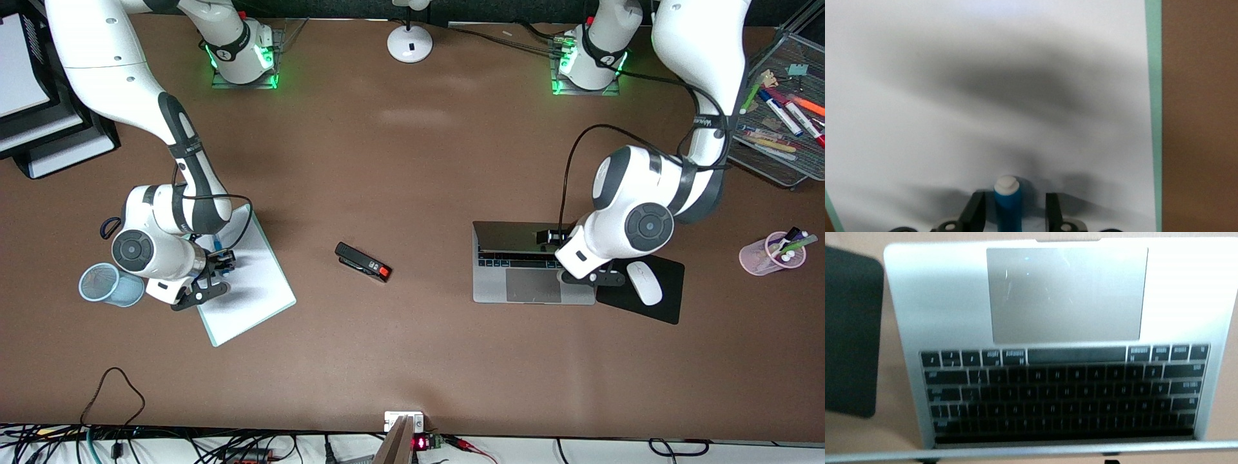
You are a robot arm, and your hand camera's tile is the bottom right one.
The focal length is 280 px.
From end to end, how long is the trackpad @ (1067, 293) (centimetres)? 13.5 cm
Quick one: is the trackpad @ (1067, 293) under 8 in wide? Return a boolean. True
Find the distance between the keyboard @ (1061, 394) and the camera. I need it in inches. 11.0 in
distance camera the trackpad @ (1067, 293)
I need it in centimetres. 24.7 cm
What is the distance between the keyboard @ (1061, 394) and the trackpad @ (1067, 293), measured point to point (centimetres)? 9.8 cm
